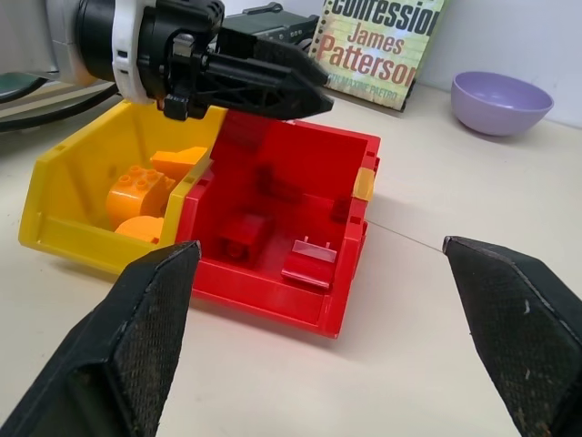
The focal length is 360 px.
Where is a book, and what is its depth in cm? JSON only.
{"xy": [370, 43], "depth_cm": 52.3}
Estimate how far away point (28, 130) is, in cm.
40.7
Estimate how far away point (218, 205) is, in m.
0.259
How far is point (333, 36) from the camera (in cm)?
54.5
